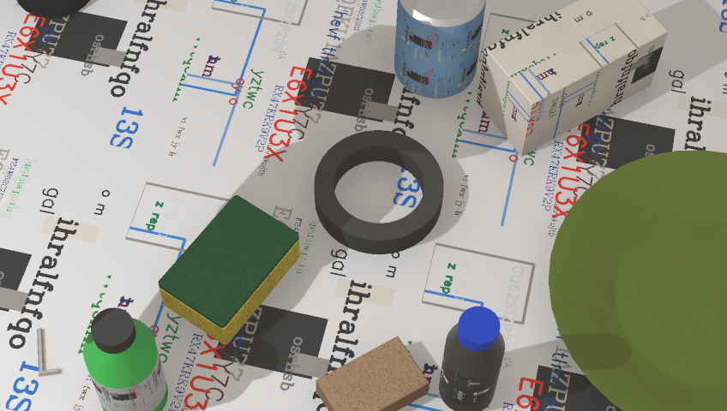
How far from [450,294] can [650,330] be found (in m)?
0.16

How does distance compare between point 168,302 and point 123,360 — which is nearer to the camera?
point 123,360

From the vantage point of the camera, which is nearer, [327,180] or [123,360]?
[123,360]

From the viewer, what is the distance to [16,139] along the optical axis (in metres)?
1.19

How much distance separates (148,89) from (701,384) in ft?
1.76

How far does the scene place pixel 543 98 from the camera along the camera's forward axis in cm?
112.5

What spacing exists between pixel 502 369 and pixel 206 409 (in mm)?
235

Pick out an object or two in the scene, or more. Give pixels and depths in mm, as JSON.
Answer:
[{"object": "sponge", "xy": [230, 269], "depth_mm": 1085}]

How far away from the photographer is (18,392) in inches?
42.10

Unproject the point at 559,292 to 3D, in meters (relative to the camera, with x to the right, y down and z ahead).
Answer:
(0.157, 0.070, 1.097)

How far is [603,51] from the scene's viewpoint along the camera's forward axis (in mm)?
1150

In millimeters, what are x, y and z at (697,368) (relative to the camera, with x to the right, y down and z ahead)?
(264, 129, 1084)

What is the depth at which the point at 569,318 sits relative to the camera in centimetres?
108.7

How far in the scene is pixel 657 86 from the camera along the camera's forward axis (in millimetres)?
1230

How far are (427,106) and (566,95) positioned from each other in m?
0.13

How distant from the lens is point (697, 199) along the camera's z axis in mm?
1159

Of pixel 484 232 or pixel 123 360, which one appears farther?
pixel 484 232

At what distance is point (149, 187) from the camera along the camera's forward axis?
1.17 meters
